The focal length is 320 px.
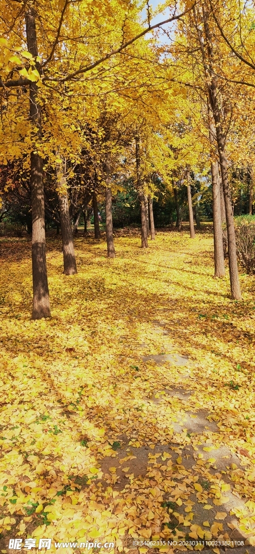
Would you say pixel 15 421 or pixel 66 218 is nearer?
pixel 15 421

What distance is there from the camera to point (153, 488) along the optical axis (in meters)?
3.29

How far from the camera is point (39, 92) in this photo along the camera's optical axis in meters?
6.04

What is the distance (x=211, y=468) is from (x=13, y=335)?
16.3ft

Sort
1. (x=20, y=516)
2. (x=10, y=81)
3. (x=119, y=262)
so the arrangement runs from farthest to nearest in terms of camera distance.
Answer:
(x=119, y=262), (x=10, y=81), (x=20, y=516)

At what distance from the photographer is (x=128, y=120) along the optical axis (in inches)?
512

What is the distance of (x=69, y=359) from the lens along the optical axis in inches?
240

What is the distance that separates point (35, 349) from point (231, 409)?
12.7ft

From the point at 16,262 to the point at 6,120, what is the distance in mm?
10861

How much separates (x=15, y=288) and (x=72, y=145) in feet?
17.7

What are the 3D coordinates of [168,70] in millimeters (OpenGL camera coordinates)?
(605, 3026, -4617)

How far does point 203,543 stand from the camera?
9.04ft

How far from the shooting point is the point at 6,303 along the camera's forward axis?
927 centimetres

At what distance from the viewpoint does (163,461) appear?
3.70 metres

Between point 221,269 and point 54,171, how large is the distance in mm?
11502

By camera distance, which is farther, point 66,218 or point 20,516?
point 66,218

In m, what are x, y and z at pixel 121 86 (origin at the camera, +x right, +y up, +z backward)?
(-0.09, 2.94, -4.88)

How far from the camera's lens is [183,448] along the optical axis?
3896mm

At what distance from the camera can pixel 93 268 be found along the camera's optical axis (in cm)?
1460

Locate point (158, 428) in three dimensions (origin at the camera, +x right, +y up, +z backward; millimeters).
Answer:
(411, -2041, -4246)

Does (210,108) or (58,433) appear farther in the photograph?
(210,108)

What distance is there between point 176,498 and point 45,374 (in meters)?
3.05

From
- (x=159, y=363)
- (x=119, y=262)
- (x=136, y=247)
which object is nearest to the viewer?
(x=159, y=363)
